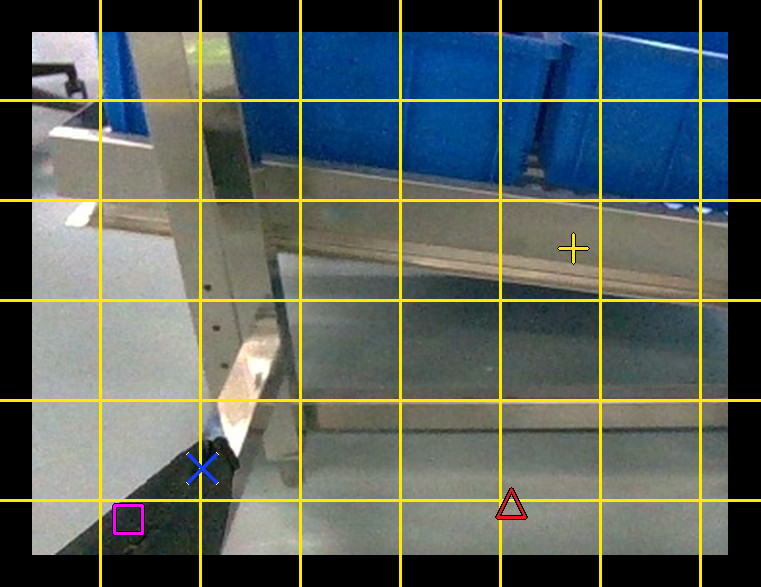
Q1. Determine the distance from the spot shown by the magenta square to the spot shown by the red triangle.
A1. 82.6 cm

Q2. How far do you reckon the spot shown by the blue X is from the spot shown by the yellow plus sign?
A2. 77.9 cm

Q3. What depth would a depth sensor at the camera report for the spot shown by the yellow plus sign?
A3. 83.7 cm

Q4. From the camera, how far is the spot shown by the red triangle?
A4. 86.6 cm

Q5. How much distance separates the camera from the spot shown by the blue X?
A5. 9.8 cm

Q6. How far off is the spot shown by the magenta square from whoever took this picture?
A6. 8.8 cm

